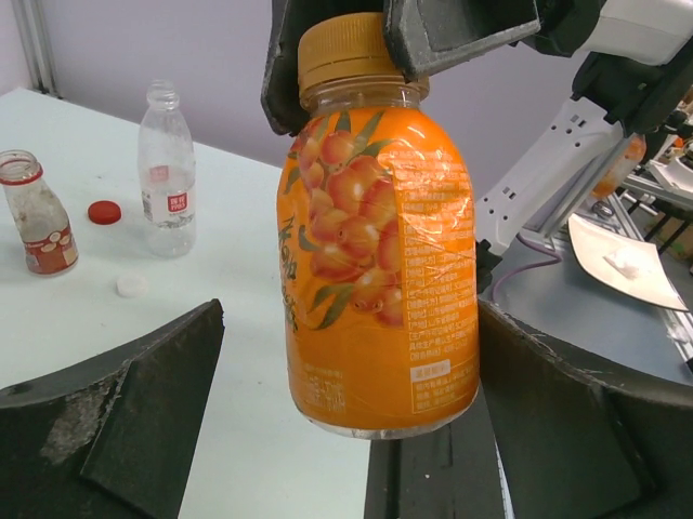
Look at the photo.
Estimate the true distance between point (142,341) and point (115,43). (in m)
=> The real-world distance between point (142,341) and point (115,43) is approximately 0.850 m.
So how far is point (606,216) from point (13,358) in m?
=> Going straight from point (606,216) to point (13,358) covers 1.148 m.
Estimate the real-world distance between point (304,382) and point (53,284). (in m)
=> Going straight from point (304,382) to point (53,284) covers 0.500 m.
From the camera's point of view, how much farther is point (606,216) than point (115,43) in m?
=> From the viewpoint, point (606,216) is farther than point (115,43) by approximately 0.263 m.
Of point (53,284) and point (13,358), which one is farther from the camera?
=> From the camera's viewpoint, the farther of point (13,358) and point (53,284) is point (53,284).
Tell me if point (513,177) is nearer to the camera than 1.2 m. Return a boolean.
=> true
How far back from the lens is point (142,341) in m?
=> The camera is separated from point (142,341) by 0.108 m.
